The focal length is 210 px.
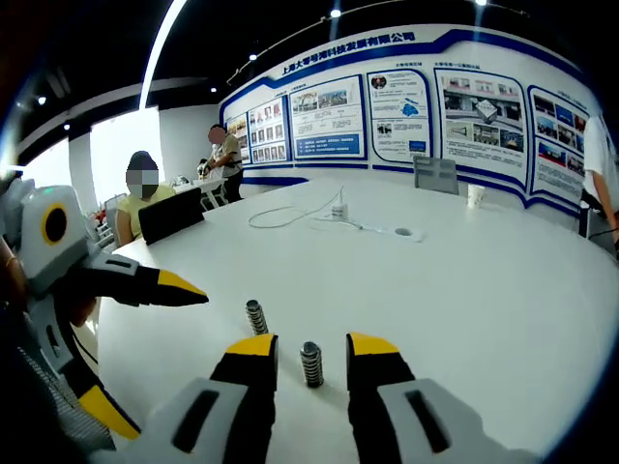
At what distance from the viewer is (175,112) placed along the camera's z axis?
3.03 metres

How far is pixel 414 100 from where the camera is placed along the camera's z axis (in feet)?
4.92

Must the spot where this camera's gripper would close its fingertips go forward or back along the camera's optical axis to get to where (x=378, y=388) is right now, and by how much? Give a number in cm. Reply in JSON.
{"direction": "back", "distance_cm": 6.5}

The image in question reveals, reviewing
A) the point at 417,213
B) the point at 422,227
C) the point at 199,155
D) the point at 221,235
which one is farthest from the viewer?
the point at 199,155

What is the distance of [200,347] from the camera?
181 millimetres

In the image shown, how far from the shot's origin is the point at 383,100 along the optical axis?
1708 mm

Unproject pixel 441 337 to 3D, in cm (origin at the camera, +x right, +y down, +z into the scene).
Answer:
(13.9, 10.7, 17.0)

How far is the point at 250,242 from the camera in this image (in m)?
0.44

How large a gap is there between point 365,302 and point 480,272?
221 mm

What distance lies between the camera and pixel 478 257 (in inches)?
11.68

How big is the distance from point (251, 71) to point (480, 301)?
4225mm

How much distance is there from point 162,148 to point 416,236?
4760 mm

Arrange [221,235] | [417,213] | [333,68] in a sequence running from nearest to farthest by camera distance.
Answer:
[221,235] → [417,213] → [333,68]

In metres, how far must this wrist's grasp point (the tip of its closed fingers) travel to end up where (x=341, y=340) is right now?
0.08

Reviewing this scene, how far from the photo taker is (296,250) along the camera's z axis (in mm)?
385

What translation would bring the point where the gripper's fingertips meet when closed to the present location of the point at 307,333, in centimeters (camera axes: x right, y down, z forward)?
(-1.1, 4.1, 7.8)

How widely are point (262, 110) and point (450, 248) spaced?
3.59m

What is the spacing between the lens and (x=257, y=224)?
1.770 feet

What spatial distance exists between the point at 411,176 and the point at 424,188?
45.5 centimetres

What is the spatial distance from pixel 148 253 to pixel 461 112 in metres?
2.36

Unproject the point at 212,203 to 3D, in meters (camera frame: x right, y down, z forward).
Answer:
(-1.125, -0.399, 2.051)

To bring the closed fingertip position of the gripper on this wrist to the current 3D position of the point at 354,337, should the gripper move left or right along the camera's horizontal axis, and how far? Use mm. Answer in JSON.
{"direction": "right", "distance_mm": 19}

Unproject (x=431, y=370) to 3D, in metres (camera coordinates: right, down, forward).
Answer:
(0.112, 0.124, 0.138)

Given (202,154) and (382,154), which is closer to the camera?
(382,154)

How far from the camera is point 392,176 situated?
2.06 meters

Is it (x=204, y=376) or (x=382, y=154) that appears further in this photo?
(x=382, y=154)

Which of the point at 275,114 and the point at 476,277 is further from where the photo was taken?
the point at 275,114
